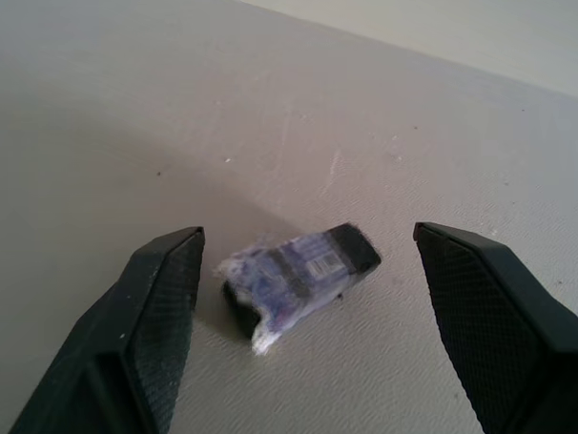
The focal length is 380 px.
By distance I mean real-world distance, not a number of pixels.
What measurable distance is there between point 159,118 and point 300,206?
6.8cm

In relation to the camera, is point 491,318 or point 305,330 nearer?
point 491,318

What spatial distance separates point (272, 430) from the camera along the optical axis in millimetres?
84

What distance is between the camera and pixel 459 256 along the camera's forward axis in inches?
3.19

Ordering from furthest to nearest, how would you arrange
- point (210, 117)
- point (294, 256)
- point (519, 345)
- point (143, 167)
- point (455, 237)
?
point (210, 117), point (143, 167), point (294, 256), point (455, 237), point (519, 345)

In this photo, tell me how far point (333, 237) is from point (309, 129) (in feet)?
0.219

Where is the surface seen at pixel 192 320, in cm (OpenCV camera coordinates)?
(-2.2, 2.4, 8.5)

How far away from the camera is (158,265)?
0.230 feet

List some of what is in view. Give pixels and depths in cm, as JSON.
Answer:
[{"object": "bluish label", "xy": [297, 269], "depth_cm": 10.3}]

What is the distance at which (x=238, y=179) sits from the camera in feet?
0.442

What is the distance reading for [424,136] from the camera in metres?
0.177

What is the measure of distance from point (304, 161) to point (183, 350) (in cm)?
9.1

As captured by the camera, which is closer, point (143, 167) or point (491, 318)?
point (491, 318)

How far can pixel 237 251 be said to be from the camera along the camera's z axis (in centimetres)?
11.1

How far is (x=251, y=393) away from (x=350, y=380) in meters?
0.026

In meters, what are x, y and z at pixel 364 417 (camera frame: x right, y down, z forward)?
(0.018, 0.048, 0.090)

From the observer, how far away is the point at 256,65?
0.621ft

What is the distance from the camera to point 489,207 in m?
0.152
